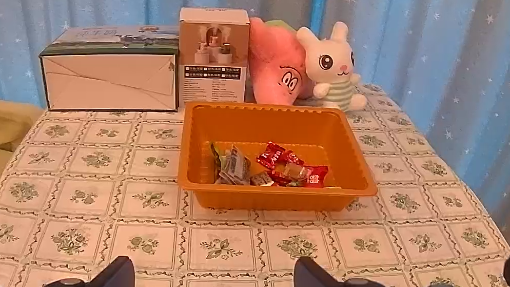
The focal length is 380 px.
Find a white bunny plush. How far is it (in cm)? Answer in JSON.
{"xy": [328, 60], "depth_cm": 70.7}
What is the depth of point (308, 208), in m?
0.54
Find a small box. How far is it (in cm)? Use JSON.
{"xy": [92, 67], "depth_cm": 69.8}
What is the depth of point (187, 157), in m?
0.53
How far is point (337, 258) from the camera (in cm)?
48.1
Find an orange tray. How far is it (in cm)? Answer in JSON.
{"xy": [317, 134], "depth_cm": 66.2}
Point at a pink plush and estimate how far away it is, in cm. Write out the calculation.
Location: (280, 78)
Edge pixels: (249, 65), (305, 54)
Size in the image = √((305 - 249)² + (65 - 54)²) = 57 px
True size ≈ 11.7 cm
Depth = focal length · true size / size in the image = 380 · 11.7 / 57 = 78.0 cm
